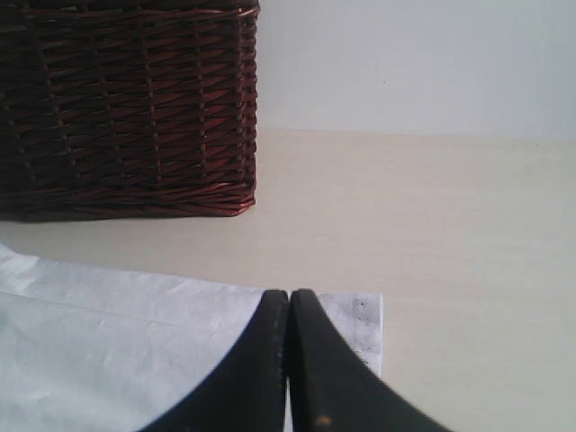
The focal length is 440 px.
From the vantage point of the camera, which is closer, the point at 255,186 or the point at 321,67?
the point at 255,186

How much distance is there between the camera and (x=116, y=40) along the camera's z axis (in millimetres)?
372

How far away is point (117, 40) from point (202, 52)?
0.226ft

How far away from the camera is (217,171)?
1.505ft

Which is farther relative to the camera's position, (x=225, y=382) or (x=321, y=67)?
(x=321, y=67)

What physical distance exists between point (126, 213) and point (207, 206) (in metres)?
0.085

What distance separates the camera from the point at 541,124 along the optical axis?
2.122 feet

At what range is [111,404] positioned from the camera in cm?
29.2

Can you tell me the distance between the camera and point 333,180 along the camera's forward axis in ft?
1.811

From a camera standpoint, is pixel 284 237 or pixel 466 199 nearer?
pixel 284 237

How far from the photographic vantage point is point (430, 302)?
14.94 inches

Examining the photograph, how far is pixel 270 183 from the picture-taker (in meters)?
0.541

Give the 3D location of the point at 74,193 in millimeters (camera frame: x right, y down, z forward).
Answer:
(-213, -5, 449)

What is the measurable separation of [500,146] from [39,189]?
596 millimetres

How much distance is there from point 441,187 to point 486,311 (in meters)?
0.203

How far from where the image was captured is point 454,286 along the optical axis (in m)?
0.397

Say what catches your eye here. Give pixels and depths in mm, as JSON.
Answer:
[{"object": "wicker basket", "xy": [127, 108], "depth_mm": 406}]

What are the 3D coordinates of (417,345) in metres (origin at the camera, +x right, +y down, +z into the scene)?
(0.100, 0.113, 0.342)
